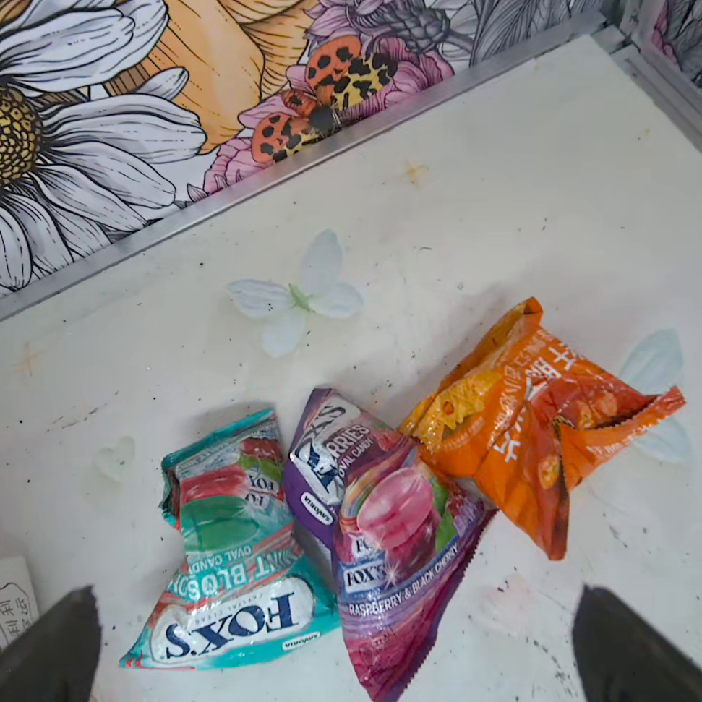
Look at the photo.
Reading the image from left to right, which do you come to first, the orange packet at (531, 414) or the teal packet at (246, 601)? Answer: The teal packet.
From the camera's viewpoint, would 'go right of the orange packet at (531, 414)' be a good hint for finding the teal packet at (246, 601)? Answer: No.
